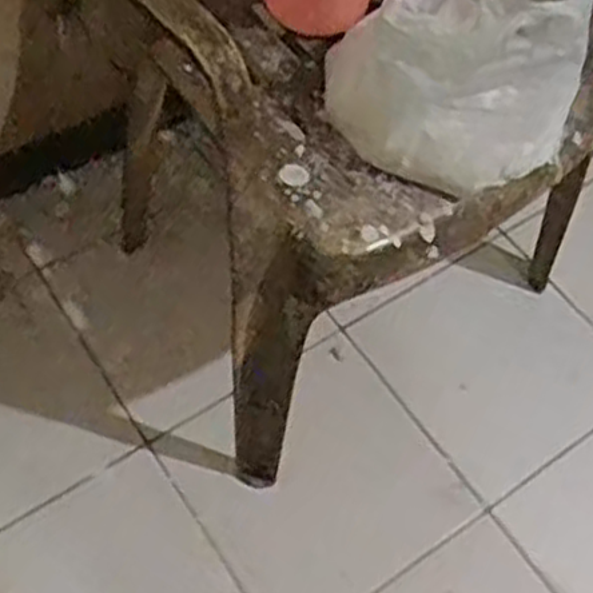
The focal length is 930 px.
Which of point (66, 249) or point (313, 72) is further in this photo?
point (66, 249)

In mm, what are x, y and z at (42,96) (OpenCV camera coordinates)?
(-339, -266, 1232)

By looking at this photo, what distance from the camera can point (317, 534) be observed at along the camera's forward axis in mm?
1167

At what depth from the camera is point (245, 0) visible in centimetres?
99.3

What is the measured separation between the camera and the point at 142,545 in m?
1.14

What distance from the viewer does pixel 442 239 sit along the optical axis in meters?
0.89

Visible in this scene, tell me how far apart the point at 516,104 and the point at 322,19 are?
23.6 centimetres

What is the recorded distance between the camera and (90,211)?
1.36 meters

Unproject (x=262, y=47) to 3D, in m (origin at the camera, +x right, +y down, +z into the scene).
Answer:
(-0.037, -0.268, 0.990)

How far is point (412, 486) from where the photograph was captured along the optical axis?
1.21 meters

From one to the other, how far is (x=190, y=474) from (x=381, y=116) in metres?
0.55

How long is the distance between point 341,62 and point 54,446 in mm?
604

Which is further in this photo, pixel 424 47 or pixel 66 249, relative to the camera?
pixel 66 249

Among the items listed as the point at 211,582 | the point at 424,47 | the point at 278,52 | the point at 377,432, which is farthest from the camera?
the point at 377,432

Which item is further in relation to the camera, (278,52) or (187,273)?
(187,273)

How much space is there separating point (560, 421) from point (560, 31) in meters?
0.61

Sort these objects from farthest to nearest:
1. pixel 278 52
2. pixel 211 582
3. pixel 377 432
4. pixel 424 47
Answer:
pixel 377 432
pixel 211 582
pixel 278 52
pixel 424 47

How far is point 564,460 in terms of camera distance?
124.6 centimetres

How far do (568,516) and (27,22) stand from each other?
0.94 metres

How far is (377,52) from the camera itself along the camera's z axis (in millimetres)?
871

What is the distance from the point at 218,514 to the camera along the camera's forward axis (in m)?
1.16

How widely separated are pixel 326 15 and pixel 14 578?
2.415 feet

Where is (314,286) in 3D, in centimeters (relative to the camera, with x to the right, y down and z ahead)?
(1.7, -1.0, 88.2)
